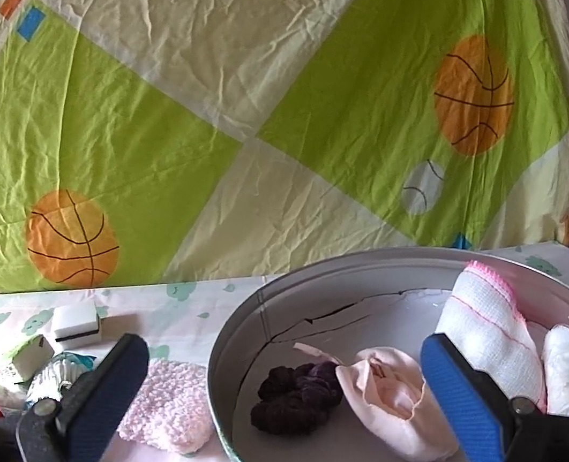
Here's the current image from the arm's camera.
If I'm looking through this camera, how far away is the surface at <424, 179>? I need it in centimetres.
38.4 centimetres

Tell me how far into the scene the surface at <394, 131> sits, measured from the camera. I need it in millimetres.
370 millimetres

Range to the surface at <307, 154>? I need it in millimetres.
374 millimetres

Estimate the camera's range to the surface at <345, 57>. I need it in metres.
0.327 metres

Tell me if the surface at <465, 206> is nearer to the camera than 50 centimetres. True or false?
True

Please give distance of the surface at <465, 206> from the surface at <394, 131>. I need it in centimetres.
14.6 centimetres

